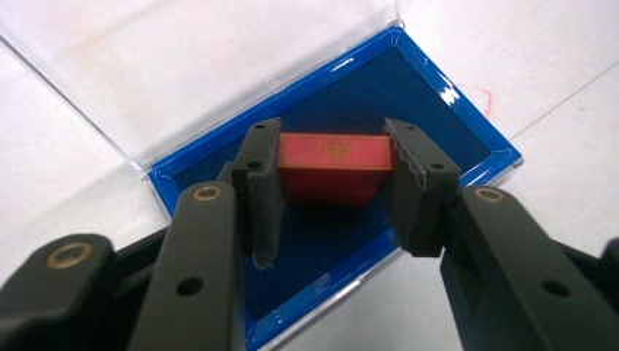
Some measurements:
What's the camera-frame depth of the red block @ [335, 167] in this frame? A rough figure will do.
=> 3 inches
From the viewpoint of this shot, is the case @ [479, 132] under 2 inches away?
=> no
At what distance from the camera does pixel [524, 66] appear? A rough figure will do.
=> 6 inches
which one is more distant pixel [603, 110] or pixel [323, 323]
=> pixel [603, 110]
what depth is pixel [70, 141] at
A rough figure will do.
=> 6 inches
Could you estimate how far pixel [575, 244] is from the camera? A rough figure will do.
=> 5 inches
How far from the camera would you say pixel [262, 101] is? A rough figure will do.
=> 5 inches
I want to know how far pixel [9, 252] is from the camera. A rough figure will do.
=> 5 inches
